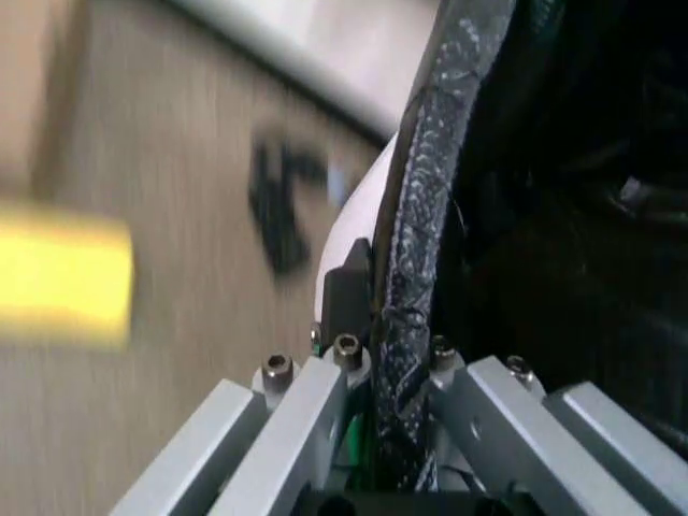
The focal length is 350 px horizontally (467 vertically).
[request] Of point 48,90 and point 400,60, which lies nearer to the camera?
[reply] point 48,90
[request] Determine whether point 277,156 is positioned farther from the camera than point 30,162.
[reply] yes
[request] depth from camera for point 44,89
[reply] 30.8 cm
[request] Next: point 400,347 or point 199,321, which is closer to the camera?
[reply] point 400,347
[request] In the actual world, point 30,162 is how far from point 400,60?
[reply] 40.8 cm
